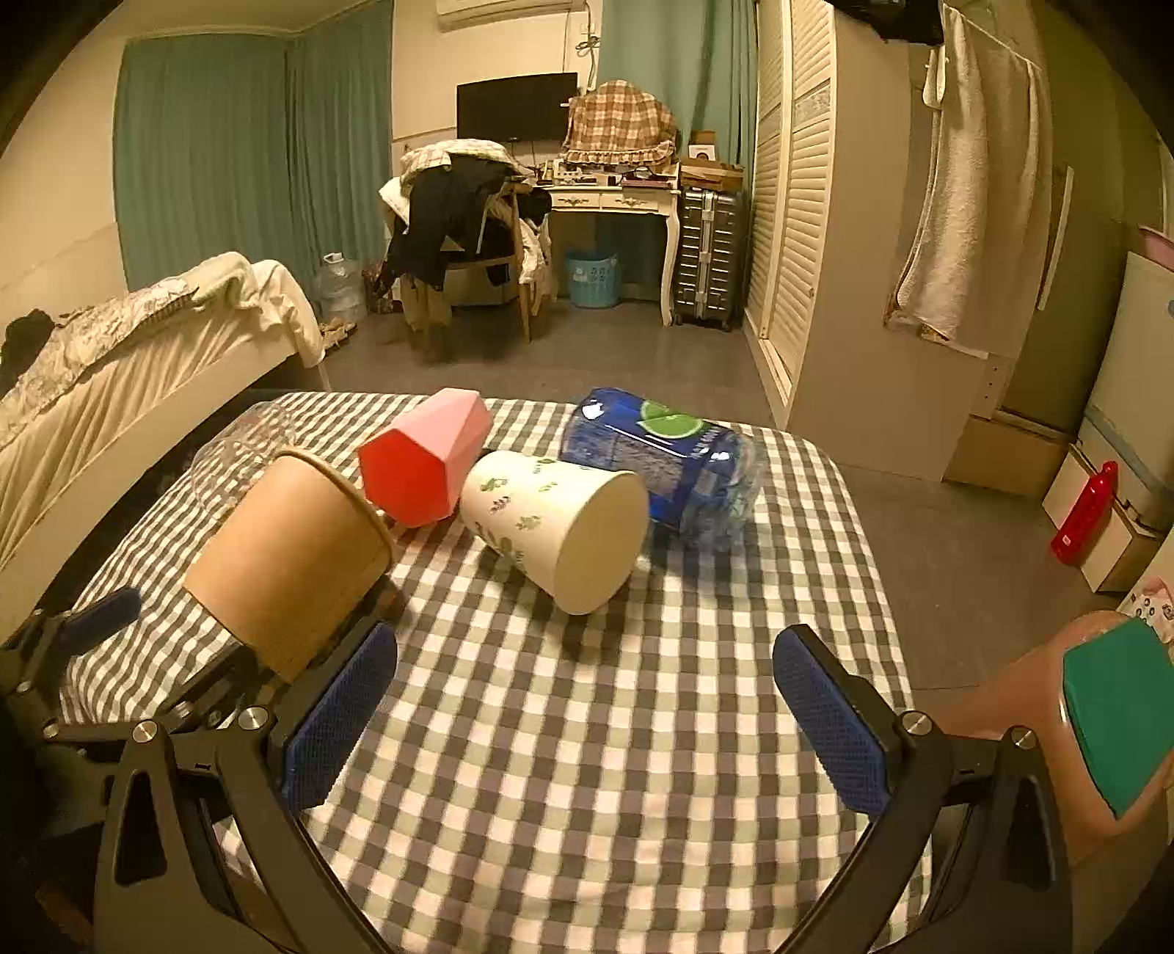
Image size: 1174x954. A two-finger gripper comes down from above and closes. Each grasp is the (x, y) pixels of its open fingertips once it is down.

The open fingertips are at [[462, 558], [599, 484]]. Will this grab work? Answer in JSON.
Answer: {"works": true}

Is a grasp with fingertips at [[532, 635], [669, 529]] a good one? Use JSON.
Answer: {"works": false, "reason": "misses"}

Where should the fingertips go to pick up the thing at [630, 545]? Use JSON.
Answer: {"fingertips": [[519, 577], [652, 495]]}

